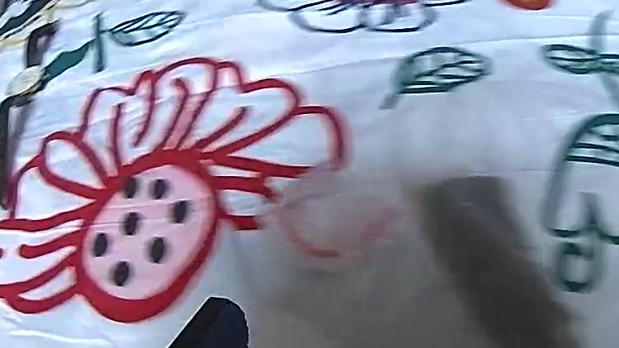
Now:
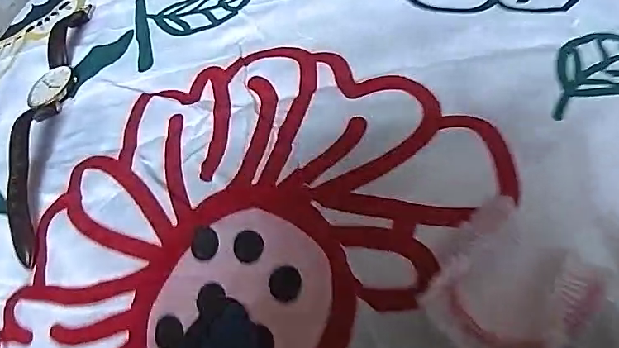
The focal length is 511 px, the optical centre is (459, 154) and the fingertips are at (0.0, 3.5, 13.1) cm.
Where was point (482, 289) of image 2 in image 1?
[308, 218]
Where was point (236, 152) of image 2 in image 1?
[160, 129]
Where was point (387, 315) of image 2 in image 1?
[243, 232]
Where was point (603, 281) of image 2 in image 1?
[396, 217]
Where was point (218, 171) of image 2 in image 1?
[145, 141]
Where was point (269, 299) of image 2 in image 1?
[169, 222]
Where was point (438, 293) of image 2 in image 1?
[279, 219]
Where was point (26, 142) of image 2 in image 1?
[7, 120]
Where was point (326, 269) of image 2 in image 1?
[208, 202]
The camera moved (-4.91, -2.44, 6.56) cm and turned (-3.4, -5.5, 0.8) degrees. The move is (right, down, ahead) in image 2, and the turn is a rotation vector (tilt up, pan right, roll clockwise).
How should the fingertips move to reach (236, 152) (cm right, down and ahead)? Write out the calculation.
Same point in image 1: (160, 129)
Lens distortion: too large to triangulate
Estimated depth ~ 17.6 cm
Right of the camera ~ -8.2 cm
Down from the camera ~ -0.1 cm
From the fingertips = (right, down, depth) - fingertips = (-8.2, -0.1, 17.6) - (0.0, 3.5, 13.1) = (-8.2, -3.6, 4.5) cm
Would the fingertips close on that exact spot? no
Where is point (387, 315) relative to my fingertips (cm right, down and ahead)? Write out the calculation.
Same point in image 1: (243, 232)
Lens distortion: large, but it mostly cancels out here
Corrected for the turn = (243, 232) rotated by (3.4, 5.5, -0.8) degrees = (301, 202)
Disparity in y = 202 - 315 = -113 px
Pixels from centre = 202 - 154 = 48 px
Depth = (focal length * move down - pixels from centre * move ahead) / disparity = (511 * (-2.44) - 48 * 6.56) / (-113) = (-1246.84 - 314.88) / (-113) = -1561.72 / (-113) = 13.8 cm
Right of the camera ~ -2.0 cm
Down from the camera ~ 4.5 cm
From the fingertips = (right, down, depth) - fingertips = (-2.0, 4.5, 13.8) - (0.0, 3.5, 13.1) = (-2.0, 1.0, 0.7) cm
Would the fingertips close on that exact spot? maybe
